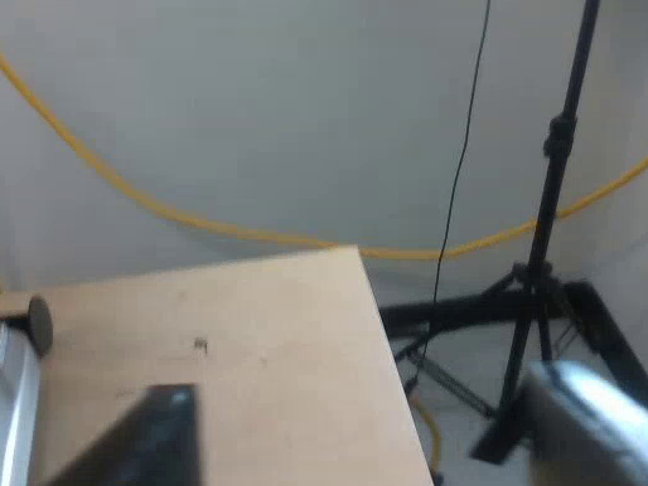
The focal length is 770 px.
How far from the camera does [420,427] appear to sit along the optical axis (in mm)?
1429

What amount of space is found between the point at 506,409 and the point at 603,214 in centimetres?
41.9

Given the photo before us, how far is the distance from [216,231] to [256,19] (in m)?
0.366

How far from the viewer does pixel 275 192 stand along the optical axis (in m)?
1.260

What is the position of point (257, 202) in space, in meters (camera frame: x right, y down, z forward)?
(-0.108, -0.067, 1.264)

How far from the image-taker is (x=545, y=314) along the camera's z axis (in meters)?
1.229

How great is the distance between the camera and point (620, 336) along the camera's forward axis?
151.0 centimetres

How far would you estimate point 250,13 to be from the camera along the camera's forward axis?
3.459 ft

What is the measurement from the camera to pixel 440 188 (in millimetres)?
1324

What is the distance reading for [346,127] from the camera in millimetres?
1207

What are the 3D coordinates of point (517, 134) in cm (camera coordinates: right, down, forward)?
(32.2, -18.2, 127.7)

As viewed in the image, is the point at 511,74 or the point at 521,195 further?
the point at 521,195

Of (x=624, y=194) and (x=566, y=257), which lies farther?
(x=566, y=257)

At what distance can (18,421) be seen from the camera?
1.789 feet

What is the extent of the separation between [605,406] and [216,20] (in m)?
1.018

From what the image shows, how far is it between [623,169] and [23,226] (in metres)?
1.004

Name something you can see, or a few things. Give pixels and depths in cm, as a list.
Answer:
- table [248, 340]: 65.9 cm

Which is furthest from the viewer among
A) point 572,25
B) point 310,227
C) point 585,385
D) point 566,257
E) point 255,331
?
point 566,257
